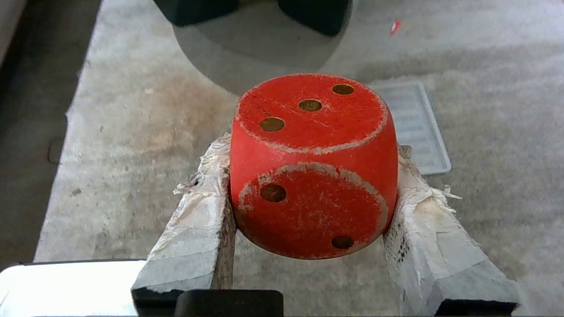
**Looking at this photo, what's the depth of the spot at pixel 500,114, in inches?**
Depth: 31.6 in.

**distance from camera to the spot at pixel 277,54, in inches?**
It's about 37.7 in away.

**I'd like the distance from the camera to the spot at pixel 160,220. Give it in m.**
0.743 m.

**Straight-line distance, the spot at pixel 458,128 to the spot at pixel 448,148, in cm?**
About 6.9 cm, straight-line.

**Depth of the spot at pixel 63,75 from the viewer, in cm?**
Estimated at 98.9 cm.

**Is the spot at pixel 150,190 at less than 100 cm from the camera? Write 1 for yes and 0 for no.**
1

